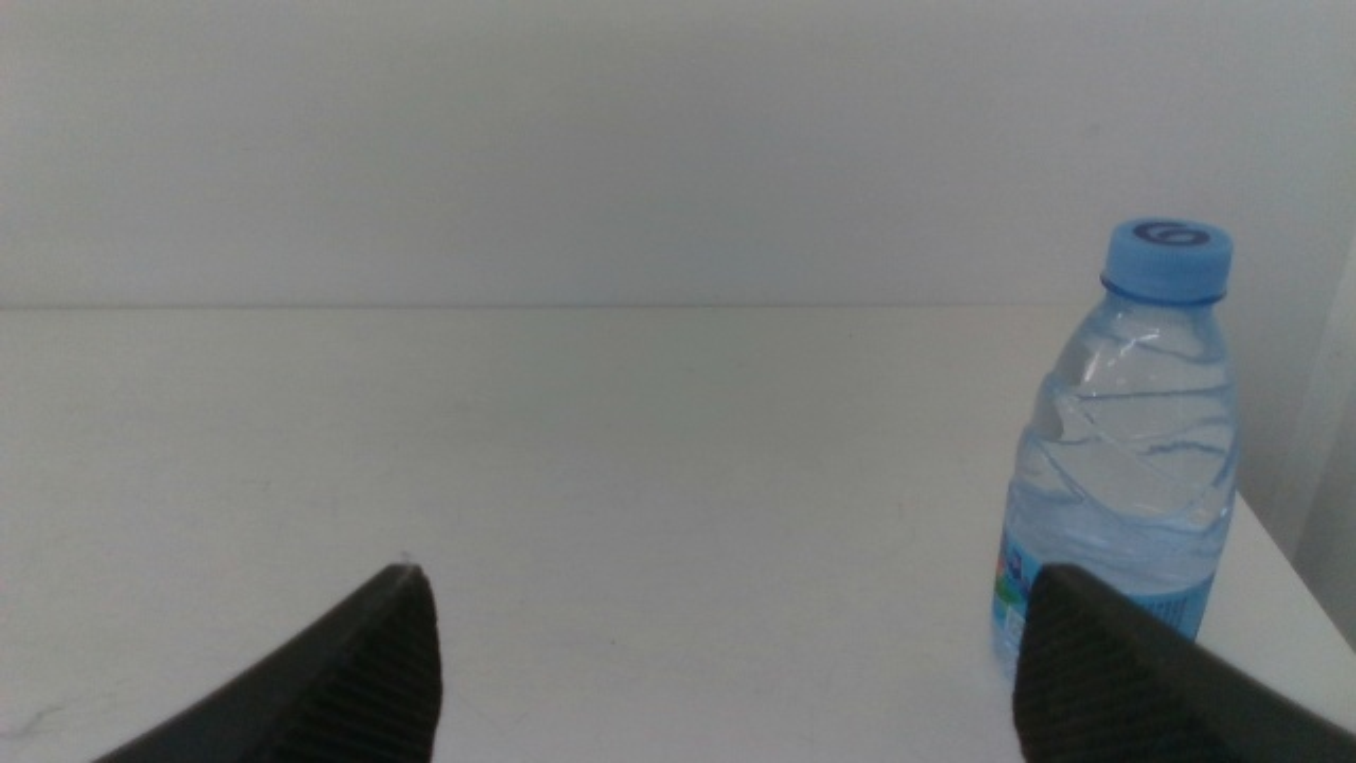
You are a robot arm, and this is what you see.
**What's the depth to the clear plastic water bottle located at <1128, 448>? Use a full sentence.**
Seen from the camera, the clear plastic water bottle located at <1128, 448> lies at a depth of 0.266 m.

